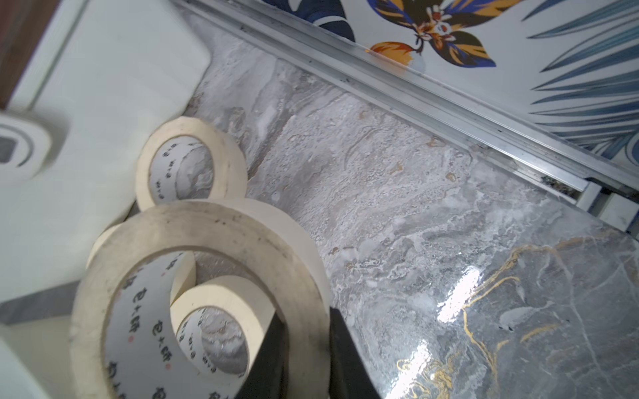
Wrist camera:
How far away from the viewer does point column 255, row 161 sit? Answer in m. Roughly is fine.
Approx. 0.25 m
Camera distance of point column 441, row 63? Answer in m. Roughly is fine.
Approx. 0.23 m
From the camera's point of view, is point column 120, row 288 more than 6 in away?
No
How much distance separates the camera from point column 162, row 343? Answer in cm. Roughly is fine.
Approx. 12 cm
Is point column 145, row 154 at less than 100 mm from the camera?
No
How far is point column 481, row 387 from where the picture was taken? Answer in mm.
Approx. 190 mm
